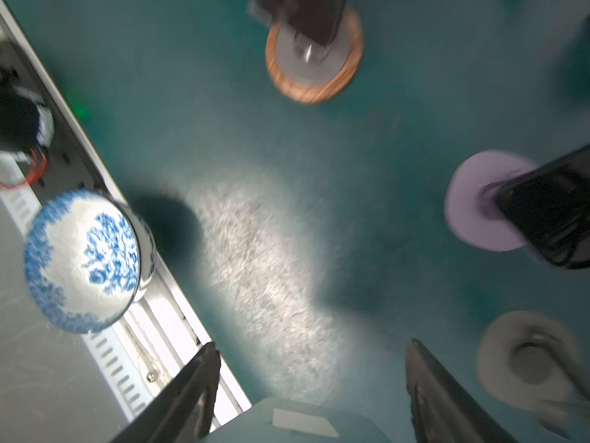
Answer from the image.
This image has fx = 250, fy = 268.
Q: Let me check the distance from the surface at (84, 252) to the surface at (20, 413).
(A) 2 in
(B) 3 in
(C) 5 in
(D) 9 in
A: D
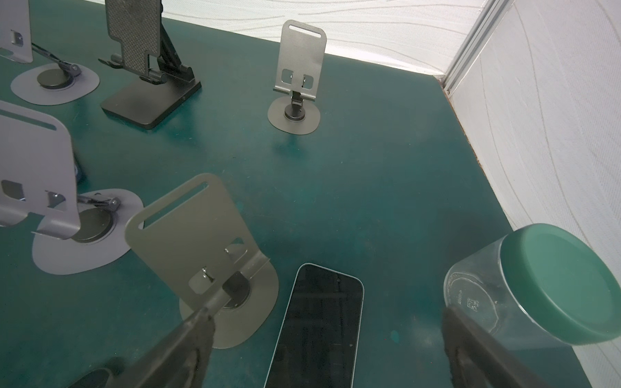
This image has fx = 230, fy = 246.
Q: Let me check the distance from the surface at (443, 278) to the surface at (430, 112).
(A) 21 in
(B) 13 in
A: B
